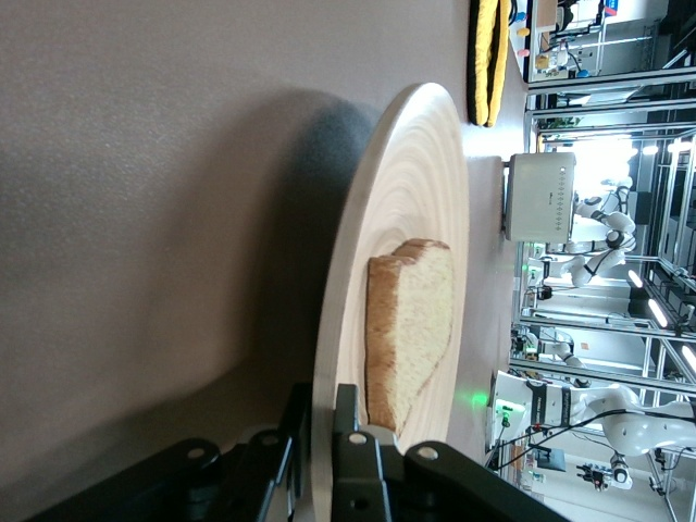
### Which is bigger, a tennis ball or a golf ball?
A tennis ball

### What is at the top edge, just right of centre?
It is a yellow and black item that looks like padded cloth.

### Is the toast @ (420, 315) further away from the camera than the spot at pixel (53, 363)? Reply YES or NO.
YES

### I need to know if the plate @ (402, 184) is closer than 52 cm to the camera. Reply YES or NO.
YES

### Can you tell if the spot at pixel (328, 505) is closer to the camera than the spot at pixel (419, 162)? Reply YES or NO.
YES

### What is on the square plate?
The plate is round, not square, and it has bread on it.

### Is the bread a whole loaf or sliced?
The bread is sliced, with a single piece in view.

### How far off is the plate @ (402, 184) from the toast @ (420, 315)? No need to be exact. Tell me briefly.
Just about 9 cm.

